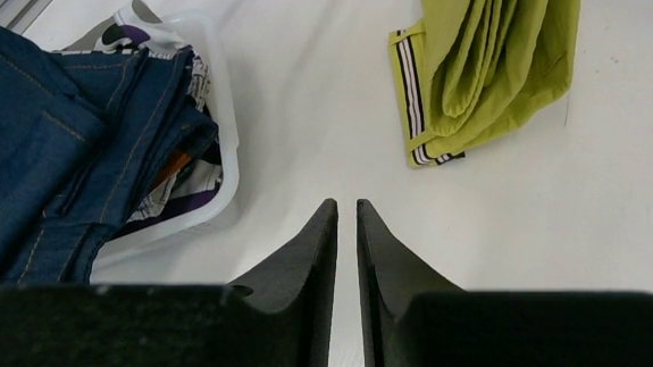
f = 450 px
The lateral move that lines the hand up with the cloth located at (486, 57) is 104 mm right.
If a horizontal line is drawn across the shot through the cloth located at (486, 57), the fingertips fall below it.
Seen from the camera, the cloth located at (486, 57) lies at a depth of 338 mm.
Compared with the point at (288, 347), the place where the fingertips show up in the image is higher.
